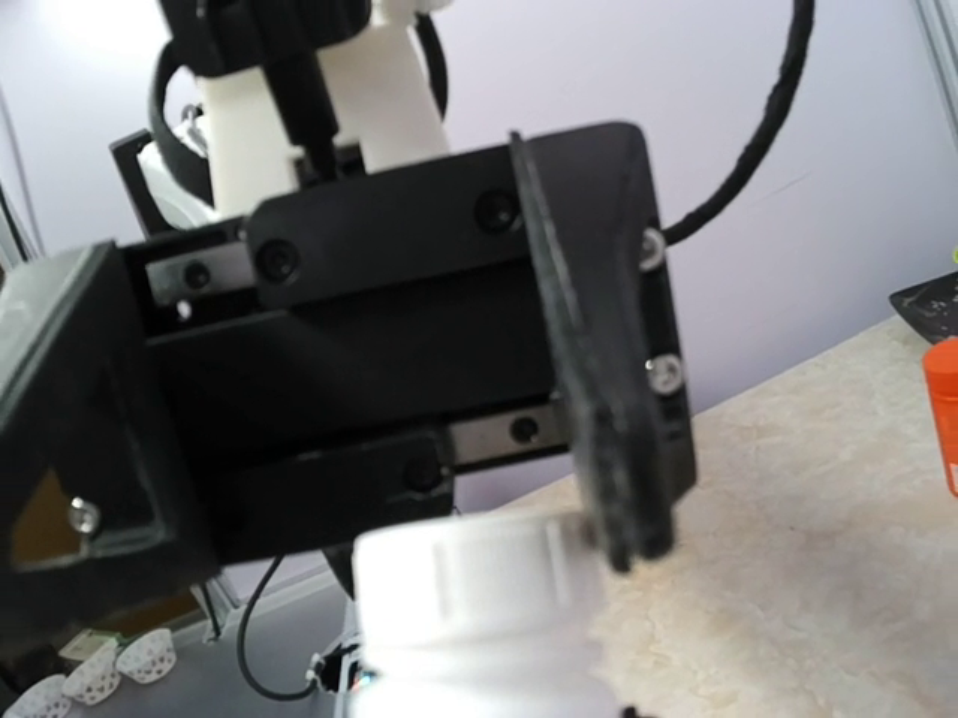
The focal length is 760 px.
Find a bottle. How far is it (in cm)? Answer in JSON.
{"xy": [476, 606], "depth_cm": 7.6}
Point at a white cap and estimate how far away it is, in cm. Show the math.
Pixel: (440, 582)
Endpoints: (470, 517), (484, 638)
Size in pixels = √((484 − 470)² + (638 − 517)²) = 122 px
Real size ≈ 1.3 cm
Distance = focal length × real size ÷ size in pixels = 760 × 1.3 ÷ 122 = 8.1 cm
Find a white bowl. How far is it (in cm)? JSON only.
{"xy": [147, 658], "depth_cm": 74.5}
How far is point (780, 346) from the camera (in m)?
0.841
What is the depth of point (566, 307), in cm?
7.9
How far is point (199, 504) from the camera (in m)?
0.138
